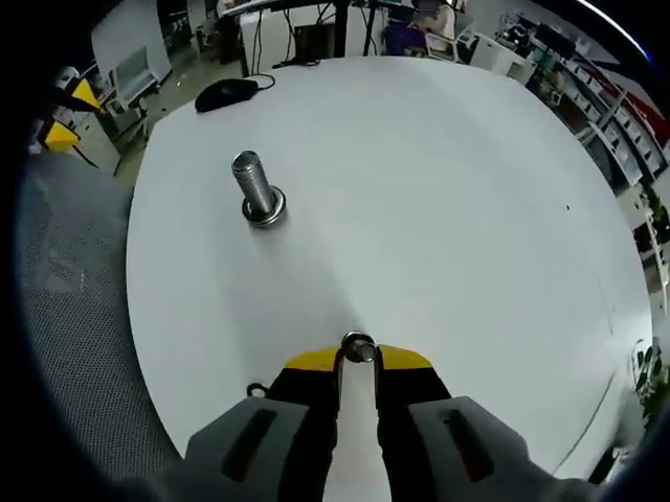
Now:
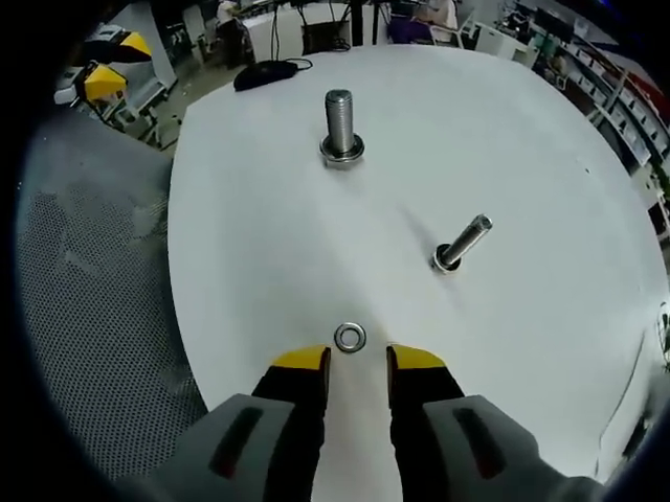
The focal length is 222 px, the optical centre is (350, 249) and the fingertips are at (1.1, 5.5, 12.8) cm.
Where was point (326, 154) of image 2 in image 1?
[248, 213]
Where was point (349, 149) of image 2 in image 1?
[269, 209]
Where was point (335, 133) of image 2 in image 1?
[252, 196]
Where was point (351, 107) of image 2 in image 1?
[263, 171]
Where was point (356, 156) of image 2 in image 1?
[274, 216]
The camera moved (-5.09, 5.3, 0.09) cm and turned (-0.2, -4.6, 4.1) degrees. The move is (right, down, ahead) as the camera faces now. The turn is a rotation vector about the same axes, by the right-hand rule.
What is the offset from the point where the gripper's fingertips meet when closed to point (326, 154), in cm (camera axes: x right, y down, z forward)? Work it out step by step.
In image 1: (248, 213)
Lens distortion: too large to triangulate
Depth by eye ≈ 16.7 cm
Right of the camera ≈ -2.0 cm
Down from the camera ≈ -7.7 cm
From the fingertips = (right, down, depth) - fingertips = (-2.0, -7.7, 16.7) - (1.1, 5.5, 12.8) = (-3.1, -13.2, 3.9) cm
Between the fingers? no
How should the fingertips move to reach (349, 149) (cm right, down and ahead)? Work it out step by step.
In image 1: (269, 209)
Lens distortion: too large to triangulate
Depth by eye ≈ 16.6 cm
Right of the camera ≈ -0.1 cm
Down from the camera ≈ -8.1 cm
From the fingertips = (right, down, depth) - fingertips = (-0.1, -8.1, 16.6) - (1.1, 5.5, 12.8) = (-1.2, -13.6, 3.8) cm
Between the fingers? no
